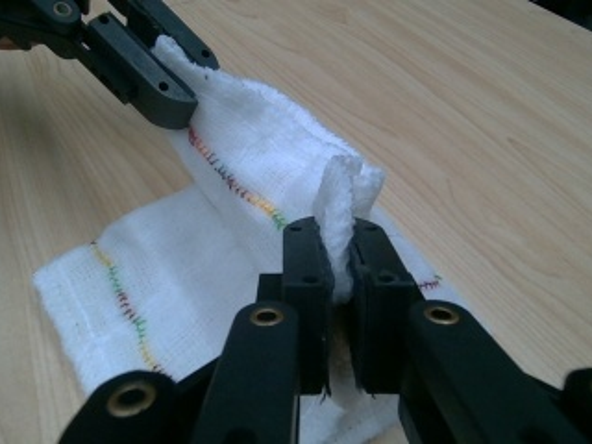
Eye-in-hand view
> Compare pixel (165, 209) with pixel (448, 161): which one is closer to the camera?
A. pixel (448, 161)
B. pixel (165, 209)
B
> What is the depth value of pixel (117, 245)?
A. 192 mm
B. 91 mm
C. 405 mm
A
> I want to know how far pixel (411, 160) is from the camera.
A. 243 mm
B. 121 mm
A
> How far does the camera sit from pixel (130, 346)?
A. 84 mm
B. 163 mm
B
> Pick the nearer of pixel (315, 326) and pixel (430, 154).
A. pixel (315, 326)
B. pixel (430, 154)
A
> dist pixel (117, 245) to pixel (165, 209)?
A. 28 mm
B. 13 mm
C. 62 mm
A
